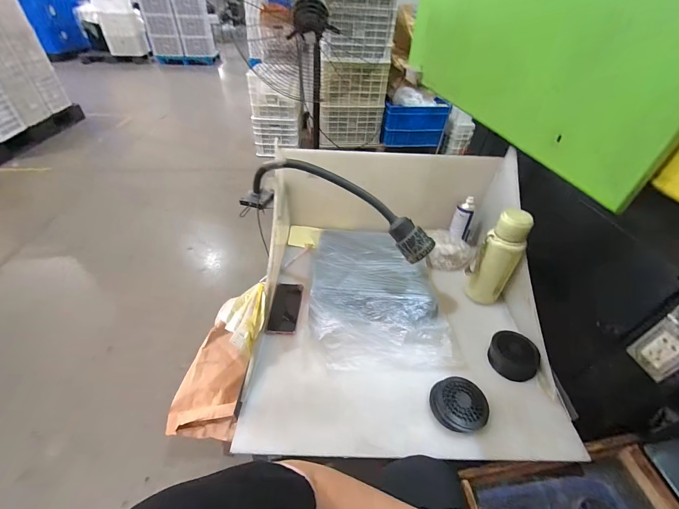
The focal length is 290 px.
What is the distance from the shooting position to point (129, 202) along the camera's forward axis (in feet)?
6.039

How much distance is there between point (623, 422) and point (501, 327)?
0.910ft

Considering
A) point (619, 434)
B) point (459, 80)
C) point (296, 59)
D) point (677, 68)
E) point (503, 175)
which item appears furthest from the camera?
point (296, 59)

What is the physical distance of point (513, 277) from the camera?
0.750 metres

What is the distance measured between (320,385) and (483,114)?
35.78 inches

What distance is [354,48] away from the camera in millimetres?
1966

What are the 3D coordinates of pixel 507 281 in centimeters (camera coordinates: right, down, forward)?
(44.4, 7.1, 75.7)

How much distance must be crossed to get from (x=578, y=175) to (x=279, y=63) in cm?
238.6

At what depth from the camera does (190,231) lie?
1.774 m

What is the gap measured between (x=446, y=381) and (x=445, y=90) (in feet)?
3.448

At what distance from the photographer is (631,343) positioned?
583 millimetres

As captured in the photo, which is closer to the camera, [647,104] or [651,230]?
[647,104]

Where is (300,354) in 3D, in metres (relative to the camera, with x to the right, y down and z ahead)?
(-0.090, 0.230, 0.657)

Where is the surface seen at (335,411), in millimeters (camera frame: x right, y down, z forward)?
(-9, 329, 604)

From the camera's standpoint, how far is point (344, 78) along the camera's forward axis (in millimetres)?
2075

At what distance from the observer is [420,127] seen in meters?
2.289

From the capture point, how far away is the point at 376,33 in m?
1.926

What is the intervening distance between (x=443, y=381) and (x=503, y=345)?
17.7 centimetres

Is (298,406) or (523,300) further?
(523,300)

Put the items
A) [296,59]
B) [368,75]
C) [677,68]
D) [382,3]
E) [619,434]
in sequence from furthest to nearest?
[296,59] > [368,75] > [382,3] > [619,434] > [677,68]

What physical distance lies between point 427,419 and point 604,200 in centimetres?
54.4

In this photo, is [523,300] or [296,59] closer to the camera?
[523,300]

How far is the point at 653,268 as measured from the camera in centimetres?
53.8
